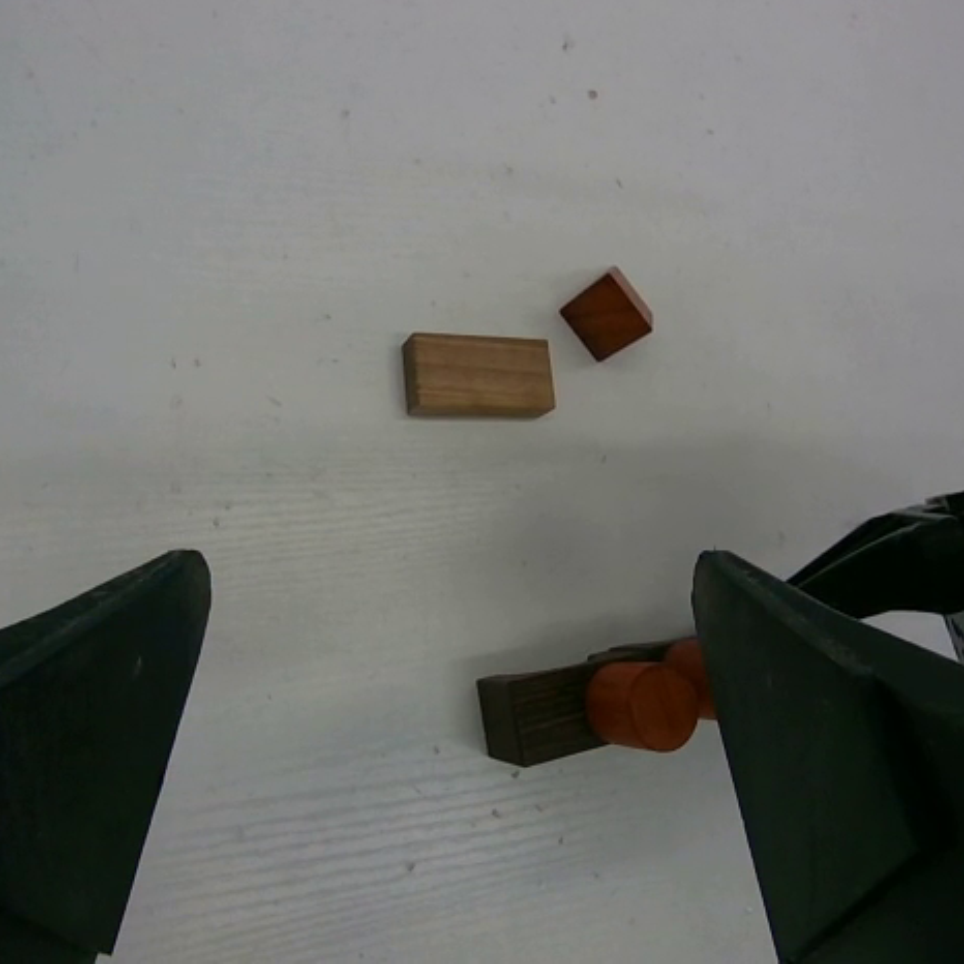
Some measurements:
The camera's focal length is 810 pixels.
<question>If the camera were centred on the reddish-brown wedge block at pixel (x=609, y=317) and should pan to centre the light brown rectangular wood block at pixel (x=458, y=375), which pan direction would be an error, right or left?</question>
<answer>right</answer>
<question>As the camera sees it, on which side, right or left, is the reddish-brown wedge block at pixel (x=609, y=317) free to be touched without a sideways swipe also catching the light brown rectangular wood block at pixel (x=458, y=375)?</question>
<answer>right</answer>
